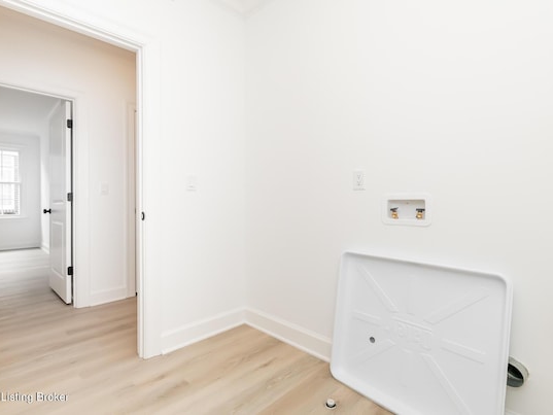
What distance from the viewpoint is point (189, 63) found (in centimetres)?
219

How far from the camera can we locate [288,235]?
219 cm

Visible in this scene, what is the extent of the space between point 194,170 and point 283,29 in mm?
1253

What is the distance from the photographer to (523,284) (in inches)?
47.4

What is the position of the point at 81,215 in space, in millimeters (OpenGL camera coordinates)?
(-1937, -82, -3028)

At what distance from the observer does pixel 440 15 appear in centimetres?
143

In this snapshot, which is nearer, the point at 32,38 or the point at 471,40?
the point at 471,40

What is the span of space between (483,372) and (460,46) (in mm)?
1506

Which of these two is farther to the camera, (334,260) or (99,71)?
(99,71)

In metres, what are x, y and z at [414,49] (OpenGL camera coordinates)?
(0.74, 0.84, -1.52)

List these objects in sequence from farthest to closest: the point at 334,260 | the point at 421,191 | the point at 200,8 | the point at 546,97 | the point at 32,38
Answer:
the point at 32,38 → the point at 200,8 → the point at 334,260 → the point at 421,191 → the point at 546,97

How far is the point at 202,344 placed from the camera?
217 centimetres

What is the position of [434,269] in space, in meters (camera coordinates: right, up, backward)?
(0.80, -0.31, -1.44)

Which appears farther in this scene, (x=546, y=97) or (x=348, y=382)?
(x=348, y=382)

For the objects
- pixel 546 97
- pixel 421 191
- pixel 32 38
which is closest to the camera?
pixel 546 97

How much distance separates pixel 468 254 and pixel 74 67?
369 cm

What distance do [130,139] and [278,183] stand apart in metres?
2.03

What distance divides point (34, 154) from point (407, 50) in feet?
26.8

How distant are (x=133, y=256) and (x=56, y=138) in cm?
159

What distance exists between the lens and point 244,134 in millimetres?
2539

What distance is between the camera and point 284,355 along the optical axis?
6.50ft

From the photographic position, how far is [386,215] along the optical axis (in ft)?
5.41

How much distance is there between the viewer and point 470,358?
4.22 ft
